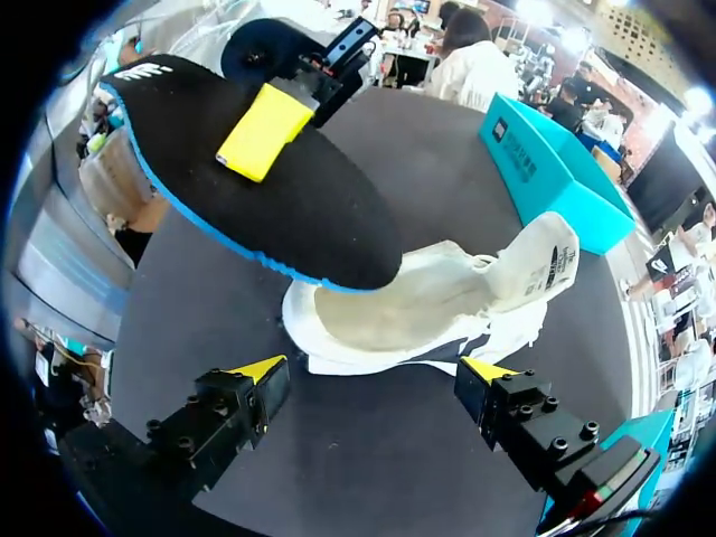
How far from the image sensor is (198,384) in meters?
0.06

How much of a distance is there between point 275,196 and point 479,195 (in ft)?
1.28

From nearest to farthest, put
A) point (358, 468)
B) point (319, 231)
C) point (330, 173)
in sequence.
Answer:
point (319, 231) < point (330, 173) < point (358, 468)

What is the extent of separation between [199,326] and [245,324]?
0.213 feet

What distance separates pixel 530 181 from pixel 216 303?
1.697 feet

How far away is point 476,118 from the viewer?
0.58 metres

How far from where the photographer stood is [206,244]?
267mm

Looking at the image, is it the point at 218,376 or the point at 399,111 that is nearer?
the point at 218,376

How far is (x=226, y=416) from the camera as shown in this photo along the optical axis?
0.170 ft

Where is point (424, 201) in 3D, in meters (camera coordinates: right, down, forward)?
(0.079, -0.113, 0.347)

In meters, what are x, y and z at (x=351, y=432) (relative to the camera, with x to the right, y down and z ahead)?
(-0.022, 0.155, 0.195)

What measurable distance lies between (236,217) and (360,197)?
7.6 centimetres

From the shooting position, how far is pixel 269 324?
0.768 feet

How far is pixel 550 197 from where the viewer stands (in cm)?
28.2

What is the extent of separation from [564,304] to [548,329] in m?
0.07

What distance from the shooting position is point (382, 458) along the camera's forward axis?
0.605 ft

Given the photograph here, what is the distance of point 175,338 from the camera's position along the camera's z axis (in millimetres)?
204

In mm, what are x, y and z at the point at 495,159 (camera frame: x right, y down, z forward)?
(279, -267, 444)

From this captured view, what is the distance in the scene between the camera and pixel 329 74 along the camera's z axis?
0.10m

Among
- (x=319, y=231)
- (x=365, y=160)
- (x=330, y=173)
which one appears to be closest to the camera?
(x=319, y=231)

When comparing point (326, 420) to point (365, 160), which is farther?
point (365, 160)

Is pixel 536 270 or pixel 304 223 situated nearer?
pixel 304 223

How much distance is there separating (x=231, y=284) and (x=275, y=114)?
233 millimetres
